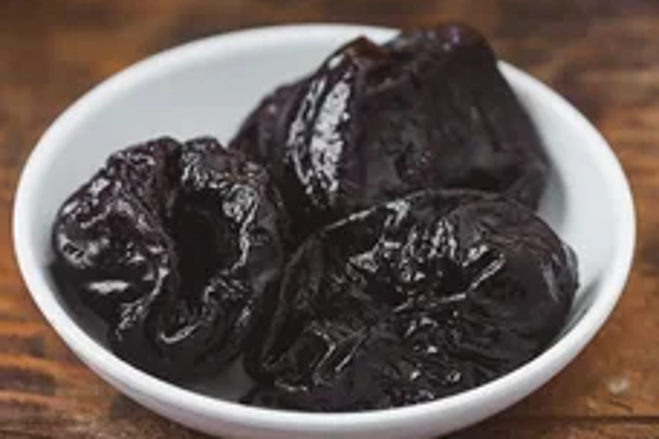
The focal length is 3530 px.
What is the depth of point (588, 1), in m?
0.493
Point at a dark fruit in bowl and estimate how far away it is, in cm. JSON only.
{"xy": [414, 304], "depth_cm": 41.7}
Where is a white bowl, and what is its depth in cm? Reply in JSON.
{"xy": [218, 111], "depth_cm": 46.4}
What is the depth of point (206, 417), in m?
0.410
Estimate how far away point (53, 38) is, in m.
0.488
